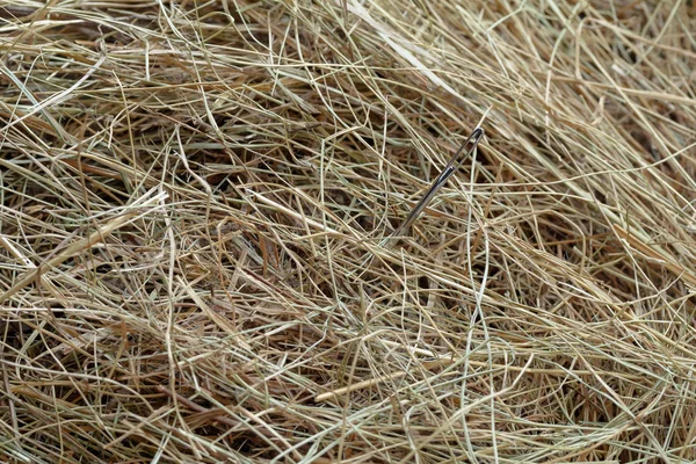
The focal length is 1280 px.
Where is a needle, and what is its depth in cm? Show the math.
Pixel: (440, 181)
Edge pixels: (383, 244), (481, 129)
Apparent span = √((481 − 383)² + (244 − 129)²) = 151 px
True span ≈ 4.5 cm
Distance from the camera = focal length × true span ÷ apparent span = 1280 × 4.5 ÷ 151 = 38.1 cm
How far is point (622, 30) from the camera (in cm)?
44.3
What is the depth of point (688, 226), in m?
0.386
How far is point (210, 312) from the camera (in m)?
0.339
